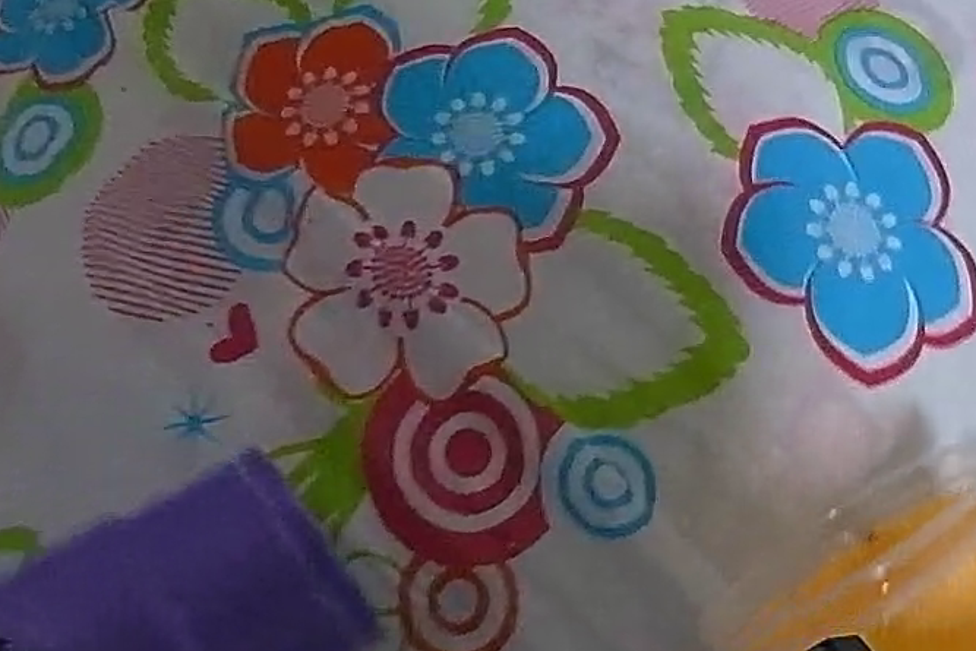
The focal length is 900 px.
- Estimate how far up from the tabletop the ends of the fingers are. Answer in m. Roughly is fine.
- 0.09 m.
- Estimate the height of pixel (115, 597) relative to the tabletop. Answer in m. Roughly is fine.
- 0.06 m.
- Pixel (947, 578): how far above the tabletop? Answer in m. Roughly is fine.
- 0.07 m.
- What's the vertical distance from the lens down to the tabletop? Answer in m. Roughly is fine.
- 0.22 m.
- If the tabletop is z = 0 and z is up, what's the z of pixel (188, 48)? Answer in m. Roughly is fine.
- 0.00 m.
